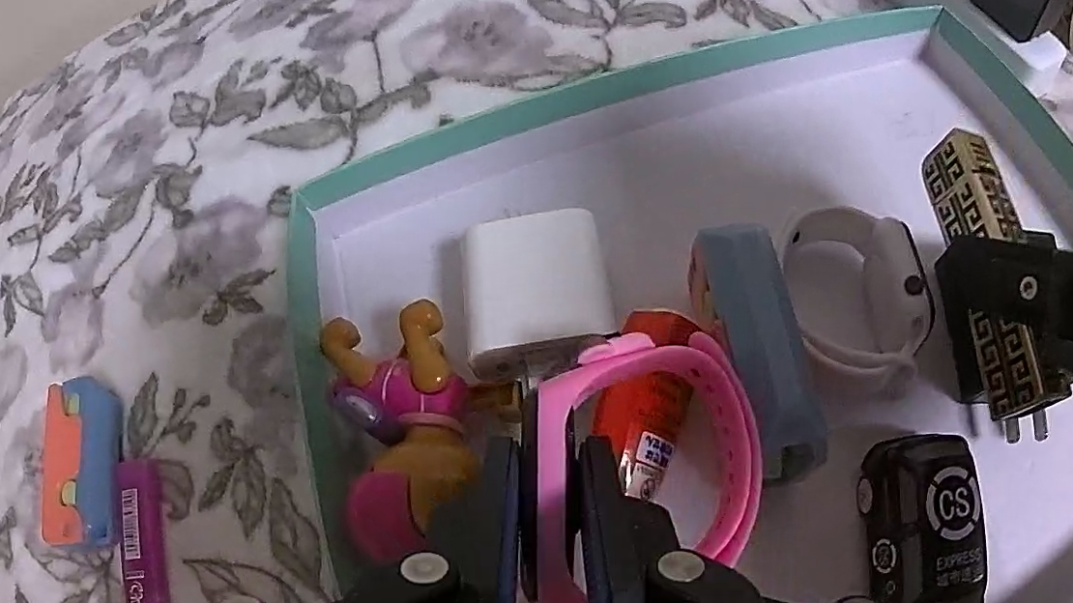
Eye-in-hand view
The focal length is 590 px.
Prompt: Of the blue-grey block and the floral bedcover, which one is farther from the camera?
Response: floral bedcover

Prompt: Of the black toy car and the purple stick, which one is farther from the camera?
Response: purple stick

Prompt: Of the lighter and the orange-and-blue eraser, which one is farther from the camera?
Response: orange-and-blue eraser

Prompt: Quick check: how far is the lighter seen at (984, 219) from the orange-and-blue eraser seen at (80, 475)? I need it in cm.
Response: 30.5

Prompt: need distance the floral bedcover seen at (158, 181) to the white charger cube seen at (535, 282)
I need it in cm.
Response: 21.9

Prompt: How far from the camera would you say the white charger cube is? I need it in cm.
Response: 16.5

